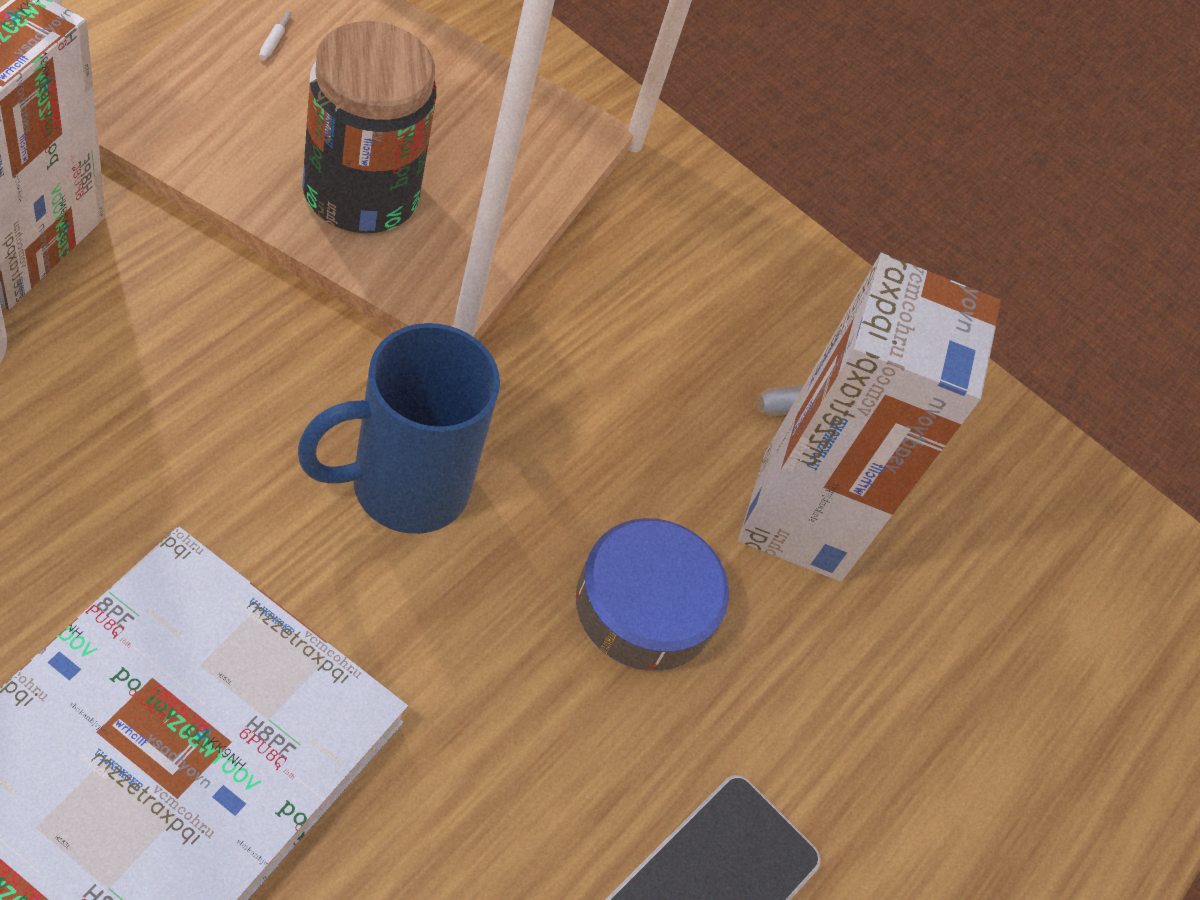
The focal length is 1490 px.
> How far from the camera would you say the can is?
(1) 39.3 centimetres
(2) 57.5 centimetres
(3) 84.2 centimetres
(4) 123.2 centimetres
3
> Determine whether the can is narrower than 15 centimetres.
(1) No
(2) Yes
2
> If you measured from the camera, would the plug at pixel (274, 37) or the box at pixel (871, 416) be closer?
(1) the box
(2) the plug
1
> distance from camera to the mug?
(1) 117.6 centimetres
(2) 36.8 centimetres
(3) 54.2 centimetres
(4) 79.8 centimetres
4
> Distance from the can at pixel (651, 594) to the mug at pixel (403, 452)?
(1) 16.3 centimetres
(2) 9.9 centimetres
1
